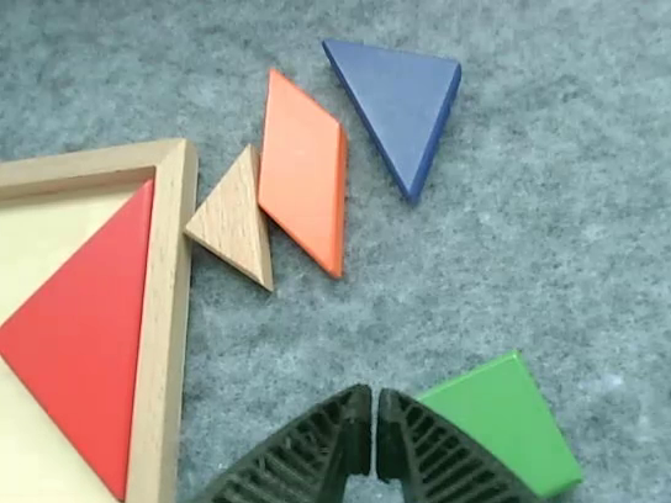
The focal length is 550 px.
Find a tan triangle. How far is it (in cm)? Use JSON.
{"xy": [230, 224], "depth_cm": 16.5}
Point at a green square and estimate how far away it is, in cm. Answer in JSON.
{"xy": [496, 403], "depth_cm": 13.8}
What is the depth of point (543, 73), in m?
0.177
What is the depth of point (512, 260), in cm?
15.9
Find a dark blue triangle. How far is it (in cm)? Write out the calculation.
Position in the image: (402, 91)
Endpoints: (365, 124), (461, 72)
Span in pixels = sqrt((461 - 365)^2 + (124 - 72)^2) = 109 px
Physical span: about 3.3 cm
Distance from the camera = focal length * physical span / span in pixels = 550 * 3.3 / 109 = 16.7 cm
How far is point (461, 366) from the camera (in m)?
0.152
